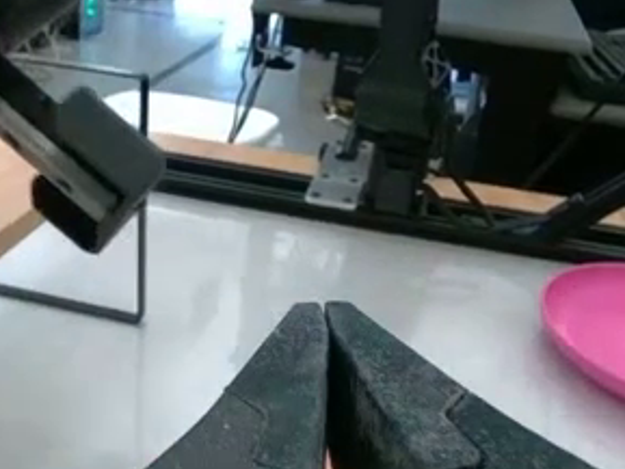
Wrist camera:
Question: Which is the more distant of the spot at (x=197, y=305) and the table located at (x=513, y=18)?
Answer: The table located at (x=513, y=18)

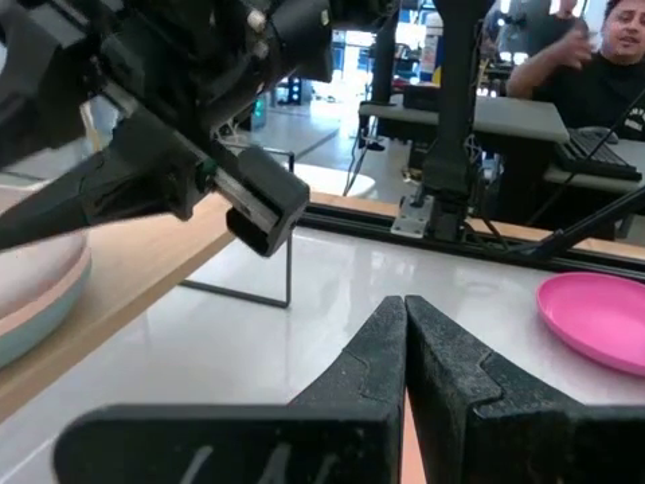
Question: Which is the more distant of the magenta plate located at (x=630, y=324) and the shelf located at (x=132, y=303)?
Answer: The magenta plate

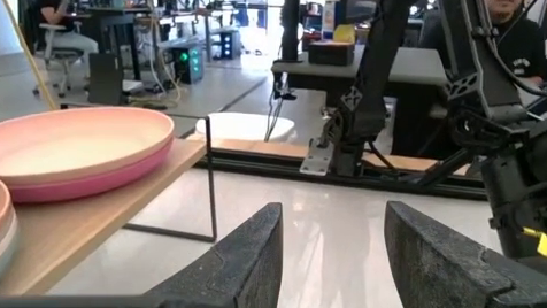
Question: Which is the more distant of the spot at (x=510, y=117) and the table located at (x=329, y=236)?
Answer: The table located at (x=329, y=236)

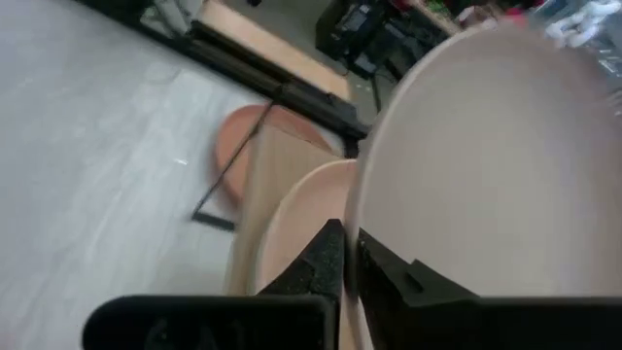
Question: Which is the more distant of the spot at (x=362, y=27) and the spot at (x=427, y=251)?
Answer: The spot at (x=362, y=27)

